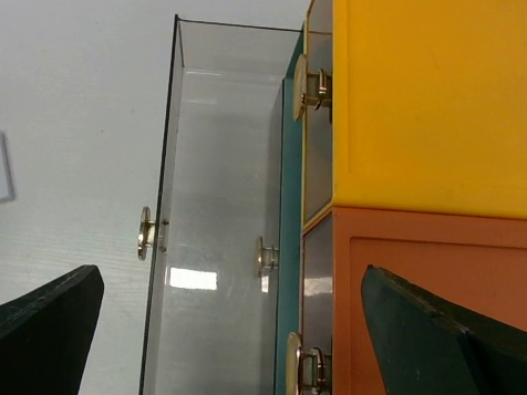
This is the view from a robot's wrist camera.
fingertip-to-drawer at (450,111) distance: 16.5 cm
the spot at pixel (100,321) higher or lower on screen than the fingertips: lower
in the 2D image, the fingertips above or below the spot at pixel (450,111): below
